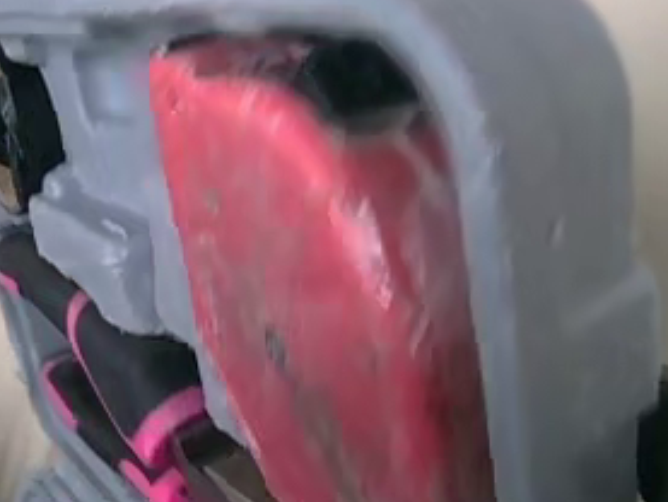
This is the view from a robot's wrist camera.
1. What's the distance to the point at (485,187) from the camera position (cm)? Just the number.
7.0
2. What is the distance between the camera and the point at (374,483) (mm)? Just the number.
87
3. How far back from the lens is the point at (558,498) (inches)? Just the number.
3.3
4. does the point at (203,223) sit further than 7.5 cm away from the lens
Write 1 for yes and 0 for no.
1
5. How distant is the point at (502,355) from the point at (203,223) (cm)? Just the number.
4.1
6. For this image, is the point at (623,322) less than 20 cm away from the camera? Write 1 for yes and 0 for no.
1
